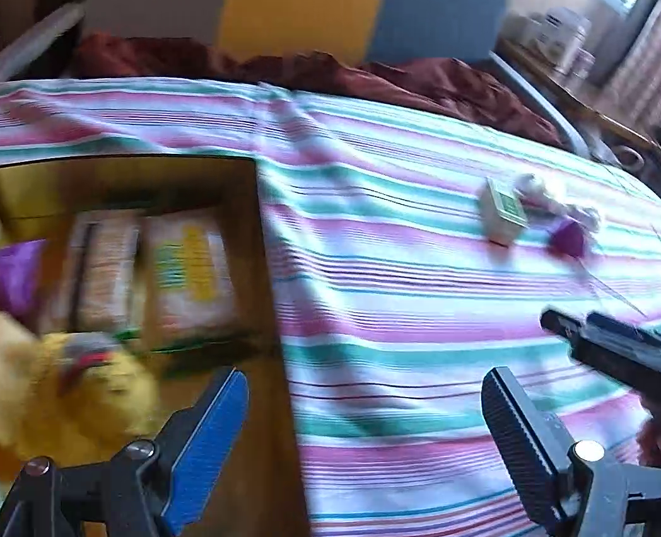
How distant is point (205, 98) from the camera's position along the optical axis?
0.388 meters

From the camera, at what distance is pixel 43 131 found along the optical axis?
0.299 meters

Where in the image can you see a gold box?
(267, 305)

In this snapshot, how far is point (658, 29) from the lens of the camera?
938 millimetres

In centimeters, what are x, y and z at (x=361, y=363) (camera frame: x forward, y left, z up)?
(22.4, -1.8, -5.6)

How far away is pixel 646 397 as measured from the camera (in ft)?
0.483

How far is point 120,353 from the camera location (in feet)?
0.489

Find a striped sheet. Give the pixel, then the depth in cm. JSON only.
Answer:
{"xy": [405, 317], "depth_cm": 25.9}

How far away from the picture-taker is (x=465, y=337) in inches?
10.26

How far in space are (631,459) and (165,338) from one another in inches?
13.82

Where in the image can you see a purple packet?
(11, 280)

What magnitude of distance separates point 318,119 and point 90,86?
0.290 metres

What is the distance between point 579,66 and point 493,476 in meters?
1.597

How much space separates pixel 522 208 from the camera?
409 mm

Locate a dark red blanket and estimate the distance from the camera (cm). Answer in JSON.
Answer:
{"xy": [437, 78], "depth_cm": 61.0}

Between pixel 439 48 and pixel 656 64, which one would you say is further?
pixel 656 64

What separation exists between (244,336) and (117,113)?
0.299m

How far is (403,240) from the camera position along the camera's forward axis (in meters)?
0.309

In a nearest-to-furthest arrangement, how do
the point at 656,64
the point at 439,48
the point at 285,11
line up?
the point at 285,11 < the point at 439,48 < the point at 656,64

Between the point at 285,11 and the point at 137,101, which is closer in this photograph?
the point at 137,101

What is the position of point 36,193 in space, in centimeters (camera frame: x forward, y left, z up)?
(22.6, 22.3, 5.5)
